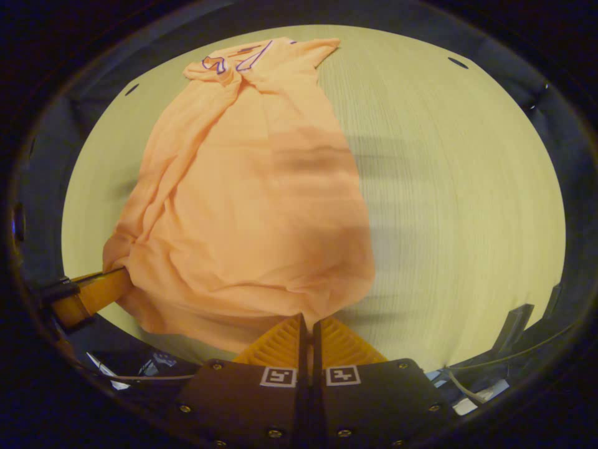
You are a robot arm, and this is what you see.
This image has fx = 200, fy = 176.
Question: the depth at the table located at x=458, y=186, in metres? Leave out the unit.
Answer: 0.143

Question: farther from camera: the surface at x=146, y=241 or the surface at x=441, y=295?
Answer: surface at x=146, y=241

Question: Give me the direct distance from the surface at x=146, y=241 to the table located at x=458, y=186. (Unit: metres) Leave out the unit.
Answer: 0.323

